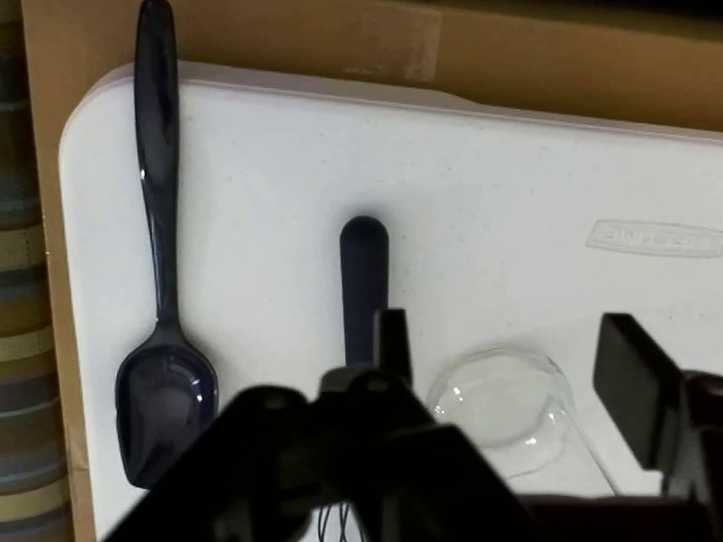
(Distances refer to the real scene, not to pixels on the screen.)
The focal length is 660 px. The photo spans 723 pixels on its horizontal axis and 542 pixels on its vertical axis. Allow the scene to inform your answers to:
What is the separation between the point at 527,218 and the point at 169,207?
7.10 inches

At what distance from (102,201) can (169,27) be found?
0.298 ft

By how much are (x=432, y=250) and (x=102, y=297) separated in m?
0.174

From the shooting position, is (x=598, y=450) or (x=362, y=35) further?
(x=598, y=450)

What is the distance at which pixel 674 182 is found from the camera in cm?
33.8

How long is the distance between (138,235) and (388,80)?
0.502 ft

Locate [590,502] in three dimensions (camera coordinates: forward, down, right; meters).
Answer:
(0.095, 0.034, 0.034)

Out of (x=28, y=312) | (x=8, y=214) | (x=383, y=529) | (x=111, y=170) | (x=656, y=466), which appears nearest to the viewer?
(x=383, y=529)

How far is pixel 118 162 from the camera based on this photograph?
321 mm

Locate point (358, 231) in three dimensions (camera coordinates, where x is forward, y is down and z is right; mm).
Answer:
(327, -20, -1)

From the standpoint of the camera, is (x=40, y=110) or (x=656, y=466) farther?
(x=40, y=110)

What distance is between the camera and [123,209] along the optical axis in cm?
33.2

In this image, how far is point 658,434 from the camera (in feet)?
0.436

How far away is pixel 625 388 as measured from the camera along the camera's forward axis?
150 mm

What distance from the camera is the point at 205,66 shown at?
32.7cm

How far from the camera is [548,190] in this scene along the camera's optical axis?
1.098 ft

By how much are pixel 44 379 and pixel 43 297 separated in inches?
2.57

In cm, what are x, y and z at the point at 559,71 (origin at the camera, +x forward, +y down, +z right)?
(35.3, -10.8, 10.8)

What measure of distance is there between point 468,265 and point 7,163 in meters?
0.270

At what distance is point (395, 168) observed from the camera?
327 millimetres

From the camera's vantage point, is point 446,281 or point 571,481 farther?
point 571,481

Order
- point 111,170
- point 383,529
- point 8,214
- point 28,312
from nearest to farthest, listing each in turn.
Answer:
1. point 383,529
2. point 111,170
3. point 8,214
4. point 28,312

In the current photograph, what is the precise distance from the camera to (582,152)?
0.327 metres
